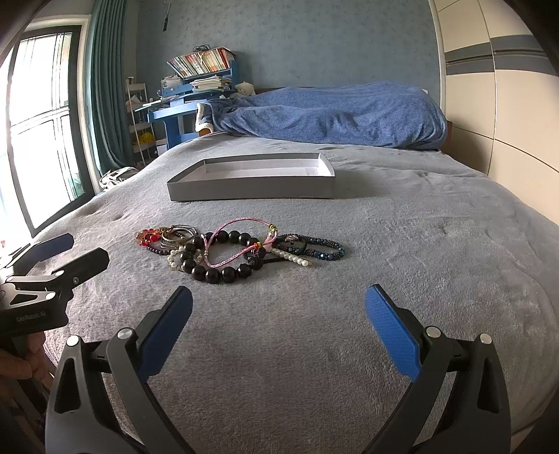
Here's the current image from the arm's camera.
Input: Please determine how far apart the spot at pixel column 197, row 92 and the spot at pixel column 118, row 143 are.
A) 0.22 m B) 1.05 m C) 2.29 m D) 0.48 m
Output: B) 1.05 m
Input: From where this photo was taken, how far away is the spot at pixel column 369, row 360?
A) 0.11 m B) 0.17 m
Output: A) 0.11 m
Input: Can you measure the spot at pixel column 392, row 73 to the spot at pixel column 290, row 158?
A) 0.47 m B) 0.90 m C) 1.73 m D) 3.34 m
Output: C) 1.73 m
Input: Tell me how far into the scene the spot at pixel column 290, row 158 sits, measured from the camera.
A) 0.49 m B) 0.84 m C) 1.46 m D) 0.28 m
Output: A) 0.49 m
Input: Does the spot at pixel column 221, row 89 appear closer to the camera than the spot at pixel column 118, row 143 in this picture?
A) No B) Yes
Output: B) Yes
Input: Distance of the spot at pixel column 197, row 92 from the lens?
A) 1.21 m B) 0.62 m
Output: A) 1.21 m
